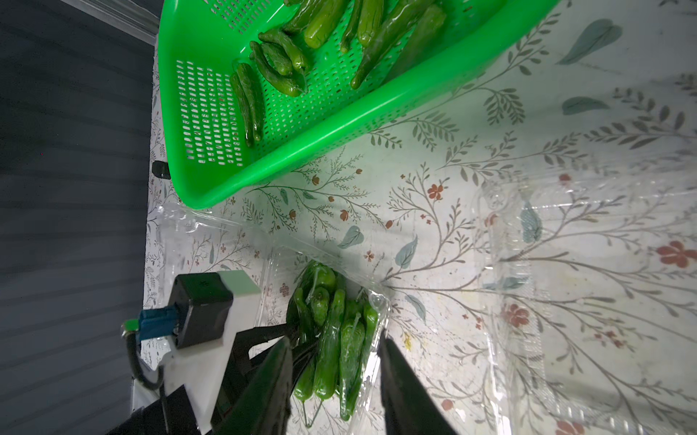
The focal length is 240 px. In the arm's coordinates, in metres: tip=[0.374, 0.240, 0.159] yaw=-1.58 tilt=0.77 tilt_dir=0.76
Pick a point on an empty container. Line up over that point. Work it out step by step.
Empty container: at (583, 301)
Spot straight below the gripper: (338, 352)
Gap right in the image ≈ 0.099 m
Gap up in the image ≈ 0.001 m
Image right, in the arm's axes = (cos(yaw), sin(yaw)) = (cos(-1.58), sin(-1.58)) = (-0.009, -1.000)
Image up, in the arm's axes = (-sin(yaw), cos(yaw)) = (1.000, -0.009)
Move = gap right × image right + gap up × image up = 0.099 × (-0.009, -1.000) + 0.001 × (1.000, -0.009) = (0.000, -0.099) m
New position = tip + move = (0.374, 0.240) + (0.000, -0.099) = (0.374, 0.141) m
Distance to move = √(0.000² + (-0.099)²) = 0.099 m
Already lined up (within 0.02 m)? 0.099 ≥ 0.02, so no
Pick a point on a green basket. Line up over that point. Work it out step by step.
Green basket: at (302, 150)
Spot straight below the gripper: (338, 352)
Gap right in the image ≈ -0.063 m
Gap up in the image ≈ 0.097 m
Image right, in the arm's axes = (cos(yaw), sin(yaw)) = (cos(-1.58), sin(-1.58)) = (-0.009, -1.000)
Image up, in the arm's axes = (-sin(yaw), cos(yaw)) = (1.000, -0.009)
Move = gap right × image right + gap up × image up = -0.063 × (-0.009, -1.000) + 0.097 × (1.000, -0.009) = (0.098, 0.062) m
New position = tip + move = (0.374, 0.240) + (0.098, 0.062) = (0.472, 0.302) m
Distance to move = √(0.098² + 0.062²) = 0.116 m
Already lined up (within 0.02 m)? 0.116 ≥ 0.02, so no
